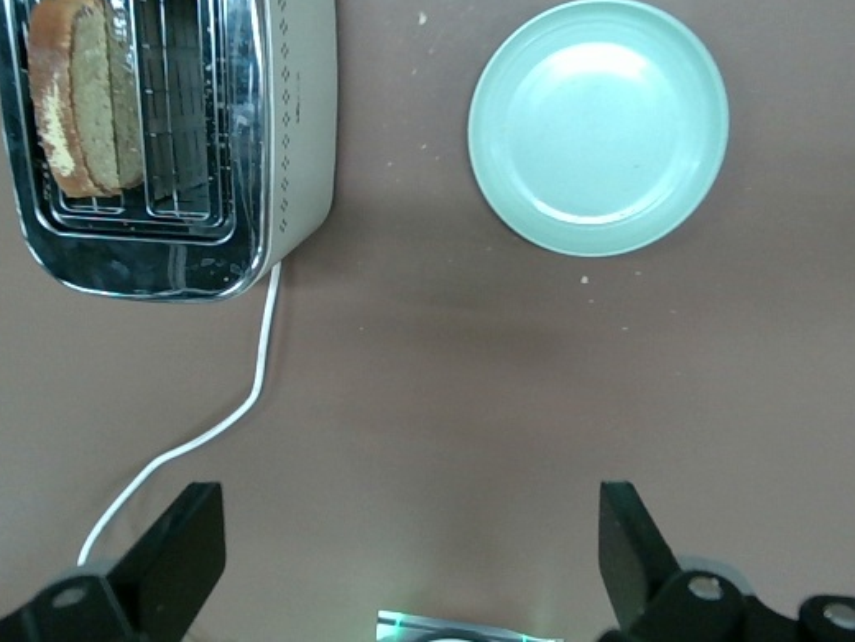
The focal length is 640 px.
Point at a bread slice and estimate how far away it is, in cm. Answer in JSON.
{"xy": [92, 147], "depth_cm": 32.7}
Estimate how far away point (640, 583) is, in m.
0.12
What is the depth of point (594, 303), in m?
0.56
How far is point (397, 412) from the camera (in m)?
0.60
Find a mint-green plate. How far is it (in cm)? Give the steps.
Pixel: (600, 124)
Endpoints: (469, 127), (727, 127)
Span in the image = 727 - 469 = 258 px
True span ~ 19.9 cm
Depth = focal length * true span / span in the image = 640 * 19.9 / 258 = 49.4 cm
